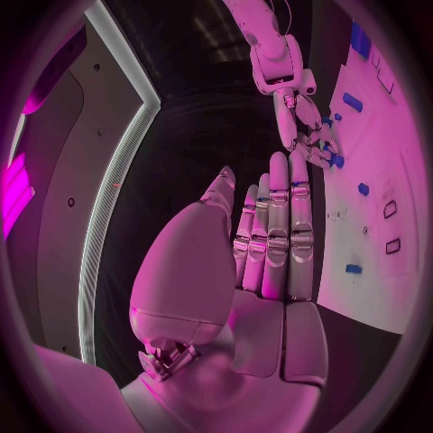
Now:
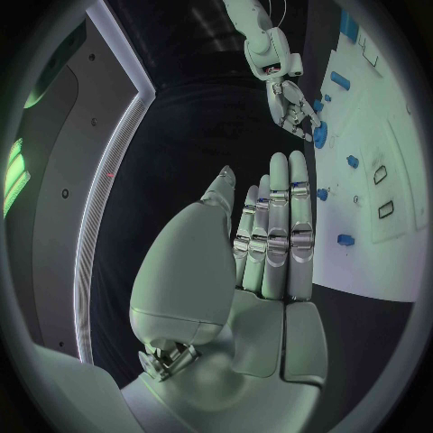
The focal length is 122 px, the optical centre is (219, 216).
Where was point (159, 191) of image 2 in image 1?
[165, 203]
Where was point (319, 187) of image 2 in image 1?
[329, 211]
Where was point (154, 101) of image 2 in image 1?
[159, 111]
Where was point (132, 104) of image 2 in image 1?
[137, 114]
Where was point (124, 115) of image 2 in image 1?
[129, 125]
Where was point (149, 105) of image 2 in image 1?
[154, 115]
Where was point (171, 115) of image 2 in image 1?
[177, 126]
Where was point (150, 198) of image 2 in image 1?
[156, 209]
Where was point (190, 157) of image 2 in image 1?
[196, 169]
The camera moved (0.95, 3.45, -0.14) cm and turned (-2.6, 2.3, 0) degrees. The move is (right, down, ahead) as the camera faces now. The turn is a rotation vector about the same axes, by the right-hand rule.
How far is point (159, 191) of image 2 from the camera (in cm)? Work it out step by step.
Same point in image 1: (165, 203)
Lens distortion: too large to triangulate
Depth ≈ 85.3 cm
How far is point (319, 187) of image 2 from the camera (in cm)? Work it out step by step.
Same point in image 1: (329, 211)
Lens distortion: too large to triangulate
Depth ≈ 23.3 cm
